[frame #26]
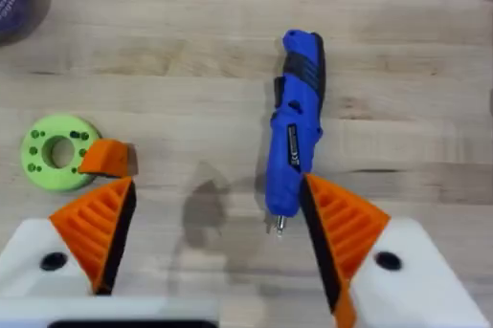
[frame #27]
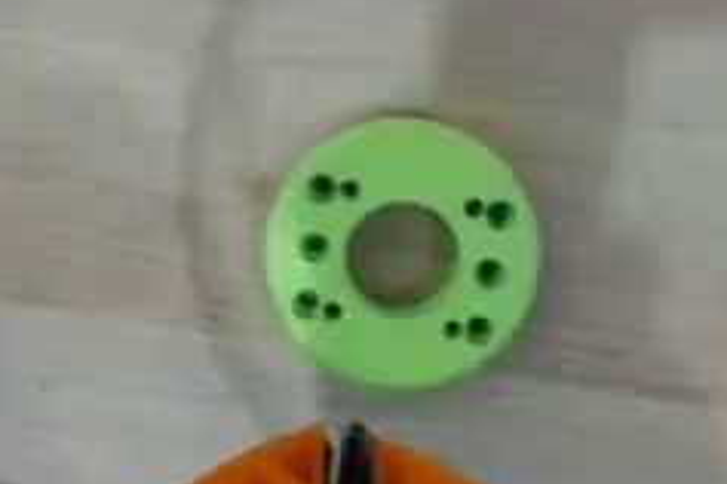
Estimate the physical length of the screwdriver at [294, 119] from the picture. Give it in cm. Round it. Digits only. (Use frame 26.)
20
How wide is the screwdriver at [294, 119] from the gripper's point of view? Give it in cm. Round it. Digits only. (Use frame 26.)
5
